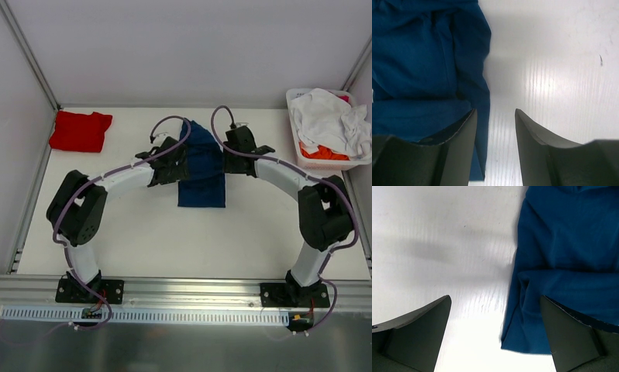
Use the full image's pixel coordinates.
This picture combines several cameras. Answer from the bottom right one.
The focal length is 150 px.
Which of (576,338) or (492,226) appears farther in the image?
(492,226)

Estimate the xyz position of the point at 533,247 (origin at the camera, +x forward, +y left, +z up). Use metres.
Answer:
(0.173, -0.042, 0.039)

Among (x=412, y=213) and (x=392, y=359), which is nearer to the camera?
(x=392, y=359)

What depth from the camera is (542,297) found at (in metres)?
0.143

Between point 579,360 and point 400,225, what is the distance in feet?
0.639

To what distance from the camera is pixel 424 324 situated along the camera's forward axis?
9.6cm

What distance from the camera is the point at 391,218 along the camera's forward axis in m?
0.156

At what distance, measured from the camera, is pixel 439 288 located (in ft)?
0.600

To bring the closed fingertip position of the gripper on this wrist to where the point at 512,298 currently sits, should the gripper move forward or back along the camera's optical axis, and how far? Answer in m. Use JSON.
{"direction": "forward", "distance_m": 0.043}

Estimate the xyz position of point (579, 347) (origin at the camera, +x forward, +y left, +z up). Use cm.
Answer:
(7.9, -4.4, -3.5)

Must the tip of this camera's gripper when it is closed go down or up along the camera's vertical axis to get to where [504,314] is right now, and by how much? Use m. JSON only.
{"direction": "down", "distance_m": 0.026}

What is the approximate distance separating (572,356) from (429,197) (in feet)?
0.611

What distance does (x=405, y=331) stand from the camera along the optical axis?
3.03 inches

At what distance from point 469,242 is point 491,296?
0.234 ft

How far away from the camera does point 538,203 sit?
0.153 metres

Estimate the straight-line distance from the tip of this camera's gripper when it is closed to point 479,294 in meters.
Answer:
0.046

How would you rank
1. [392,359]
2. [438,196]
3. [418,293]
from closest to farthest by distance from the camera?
1. [392,359]
2. [438,196]
3. [418,293]

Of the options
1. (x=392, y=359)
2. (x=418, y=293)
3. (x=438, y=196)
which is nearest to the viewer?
(x=392, y=359)

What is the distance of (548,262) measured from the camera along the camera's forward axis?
0.172 meters

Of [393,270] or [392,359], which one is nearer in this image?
[392,359]

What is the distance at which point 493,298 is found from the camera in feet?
0.641

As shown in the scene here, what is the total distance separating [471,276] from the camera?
0.184 metres

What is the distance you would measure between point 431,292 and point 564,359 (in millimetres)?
154

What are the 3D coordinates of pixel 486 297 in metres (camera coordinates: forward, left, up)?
(0.194, 0.012, -0.020)

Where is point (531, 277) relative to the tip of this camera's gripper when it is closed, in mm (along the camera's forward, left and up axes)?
(22, -41, 21)

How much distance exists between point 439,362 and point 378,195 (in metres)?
0.210

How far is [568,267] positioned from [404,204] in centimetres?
19.2
